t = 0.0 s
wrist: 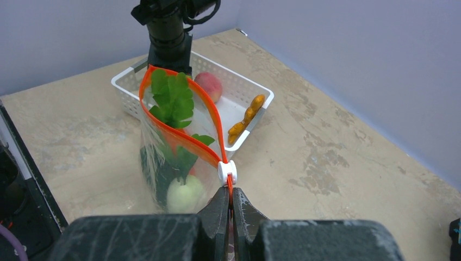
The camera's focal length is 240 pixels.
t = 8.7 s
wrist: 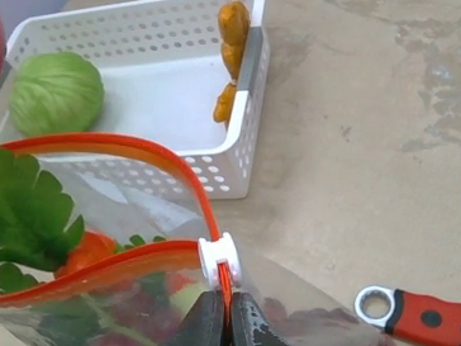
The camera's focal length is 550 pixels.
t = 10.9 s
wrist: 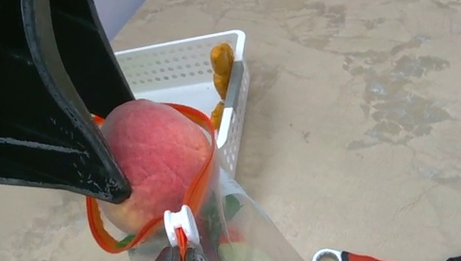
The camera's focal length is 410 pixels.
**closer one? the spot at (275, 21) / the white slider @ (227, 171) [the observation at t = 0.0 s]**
white slider @ (227, 171)

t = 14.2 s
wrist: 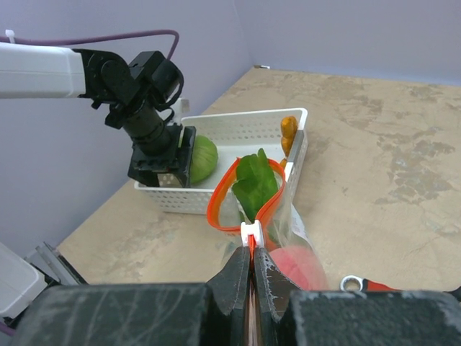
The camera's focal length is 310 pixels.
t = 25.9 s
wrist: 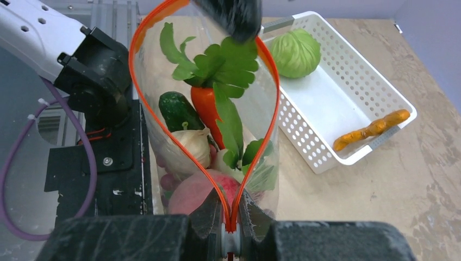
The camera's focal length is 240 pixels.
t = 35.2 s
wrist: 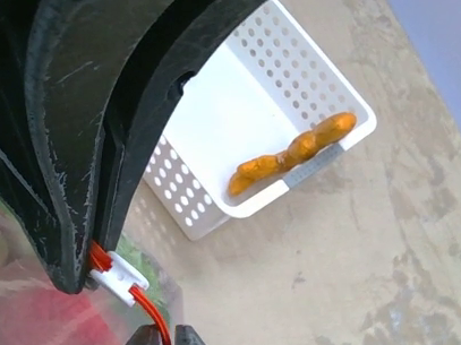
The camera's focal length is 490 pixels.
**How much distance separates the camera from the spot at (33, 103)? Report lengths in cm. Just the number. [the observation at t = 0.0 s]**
50.6

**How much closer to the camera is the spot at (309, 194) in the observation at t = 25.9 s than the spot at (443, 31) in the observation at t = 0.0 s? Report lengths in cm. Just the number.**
9.8

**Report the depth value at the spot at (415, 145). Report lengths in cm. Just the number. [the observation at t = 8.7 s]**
48.0

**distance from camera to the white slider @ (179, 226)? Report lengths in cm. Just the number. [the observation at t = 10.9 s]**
14.7

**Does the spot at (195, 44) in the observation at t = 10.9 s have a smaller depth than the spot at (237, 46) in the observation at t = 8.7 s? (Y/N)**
N

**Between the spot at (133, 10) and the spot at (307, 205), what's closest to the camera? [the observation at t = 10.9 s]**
spot at (307, 205)

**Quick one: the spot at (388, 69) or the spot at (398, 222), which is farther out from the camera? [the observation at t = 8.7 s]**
spot at (388, 69)

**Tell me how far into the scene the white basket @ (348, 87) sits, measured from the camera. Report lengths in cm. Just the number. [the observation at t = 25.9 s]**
50.7

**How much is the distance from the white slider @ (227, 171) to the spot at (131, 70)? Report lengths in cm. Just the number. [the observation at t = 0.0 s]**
45.2

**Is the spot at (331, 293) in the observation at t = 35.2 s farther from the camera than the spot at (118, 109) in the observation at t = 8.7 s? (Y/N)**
N

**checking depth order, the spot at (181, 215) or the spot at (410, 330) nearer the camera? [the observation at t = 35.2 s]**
spot at (181, 215)

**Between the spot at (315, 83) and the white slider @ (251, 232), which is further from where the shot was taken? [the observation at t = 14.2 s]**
spot at (315, 83)

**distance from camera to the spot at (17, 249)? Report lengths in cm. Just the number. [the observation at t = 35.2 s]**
18.6

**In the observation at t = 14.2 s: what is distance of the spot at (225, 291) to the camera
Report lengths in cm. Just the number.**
8.6

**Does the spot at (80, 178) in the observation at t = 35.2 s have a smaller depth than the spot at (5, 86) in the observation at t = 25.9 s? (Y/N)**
Y

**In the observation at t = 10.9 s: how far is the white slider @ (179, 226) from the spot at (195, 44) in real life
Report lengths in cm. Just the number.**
48.3

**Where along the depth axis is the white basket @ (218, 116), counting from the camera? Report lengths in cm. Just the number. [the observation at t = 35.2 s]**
51.6

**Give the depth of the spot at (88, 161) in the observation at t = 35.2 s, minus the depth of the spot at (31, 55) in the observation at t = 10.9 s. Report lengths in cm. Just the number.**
-3.0

